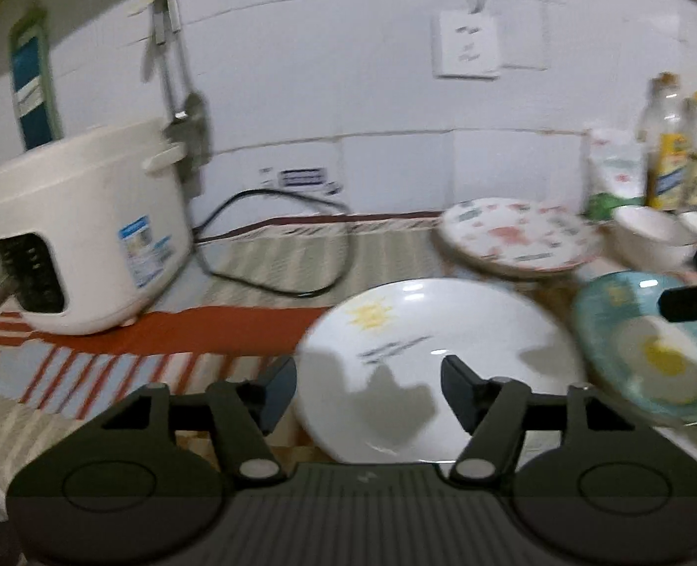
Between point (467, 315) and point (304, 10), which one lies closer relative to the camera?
point (467, 315)

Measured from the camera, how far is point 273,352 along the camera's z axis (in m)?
0.313

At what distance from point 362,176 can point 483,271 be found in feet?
0.735

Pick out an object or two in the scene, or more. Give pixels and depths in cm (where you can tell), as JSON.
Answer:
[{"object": "white sun plate", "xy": [435, 362]}, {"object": "worktop", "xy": [272, 263], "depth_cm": 44.2}, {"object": "rice cooker", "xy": [89, 233], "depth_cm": 28.2}, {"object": "blue egg plate", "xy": [657, 352], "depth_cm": 23.6}, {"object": "patterned plate", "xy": [516, 238], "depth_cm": 43.6}]

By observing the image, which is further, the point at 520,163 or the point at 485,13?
the point at 520,163

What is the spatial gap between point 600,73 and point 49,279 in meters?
0.752

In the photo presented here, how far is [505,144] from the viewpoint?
47.1 cm

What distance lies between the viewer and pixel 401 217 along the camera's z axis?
52.4 centimetres

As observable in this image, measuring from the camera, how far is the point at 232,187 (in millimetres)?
520

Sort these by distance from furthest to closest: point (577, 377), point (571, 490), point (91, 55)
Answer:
point (91, 55) → point (577, 377) → point (571, 490)

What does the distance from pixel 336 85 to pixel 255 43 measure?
12.9cm

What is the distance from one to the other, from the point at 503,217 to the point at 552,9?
12.91 inches

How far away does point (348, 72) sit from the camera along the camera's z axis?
1.414 feet

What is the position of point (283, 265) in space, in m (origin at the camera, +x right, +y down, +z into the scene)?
(-0.077, -0.021, 0.436)

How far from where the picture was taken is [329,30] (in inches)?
15.74

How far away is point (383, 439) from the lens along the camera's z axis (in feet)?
0.679

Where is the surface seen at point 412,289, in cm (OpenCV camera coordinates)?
(5.6, 0.6, 32.2)

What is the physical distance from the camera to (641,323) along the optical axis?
0.893 feet
